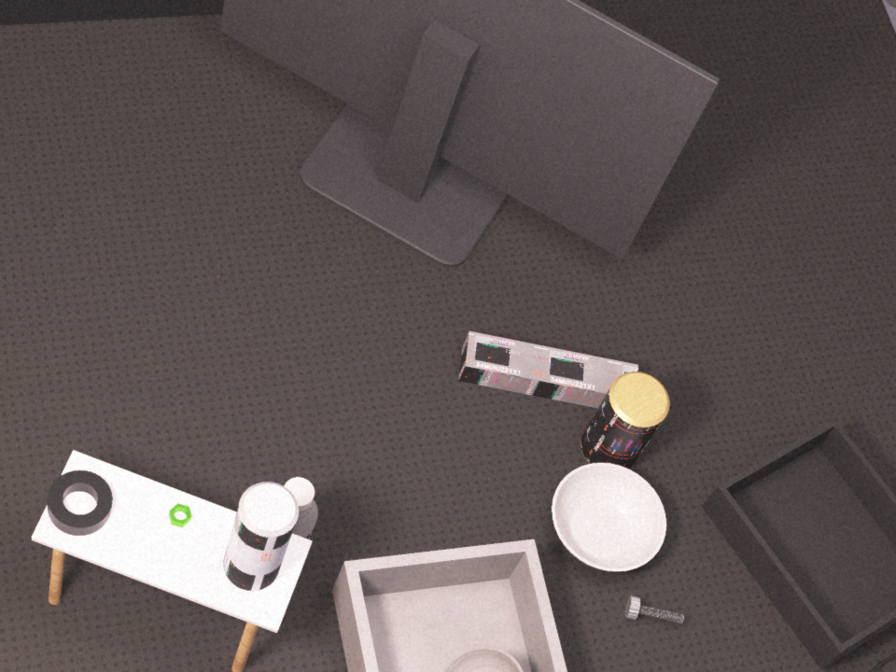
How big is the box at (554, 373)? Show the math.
Actual size ≈ 16.9 cm
Edges: (461, 355), (611, 385)
Size in pixels = sqrt((611 - 461)^2 + (385 - 355)^2) = 153 px
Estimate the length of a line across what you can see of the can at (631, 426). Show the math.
Actual size ≈ 6.4 cm
Edges: (599, 405), (650, 439)
Size in pixels = sqrt((650 - 599)^2 + (439 - 405)^2) = 61 px
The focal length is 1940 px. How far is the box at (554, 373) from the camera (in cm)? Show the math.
Distance = focal length * actual size / size in pixels = 1940 * 16.9 / 153 = 214.3 cm
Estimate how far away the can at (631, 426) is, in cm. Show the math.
Distance = focal length * actual size / size in pixels = 1940 * 6.4 / 61 = 203.5 cm
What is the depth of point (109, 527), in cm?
180.8
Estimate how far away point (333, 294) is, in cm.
216.6
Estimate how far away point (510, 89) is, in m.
2.056
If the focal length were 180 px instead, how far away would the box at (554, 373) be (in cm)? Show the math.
Distance = focal length * actual size / size in pixels = 180 * 16.9 / 153 = 19.9 cm
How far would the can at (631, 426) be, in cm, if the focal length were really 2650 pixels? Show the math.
Distance = focal length * actual size / size in pixels = 2650 * 6.4 / 61 = 278.0 cm
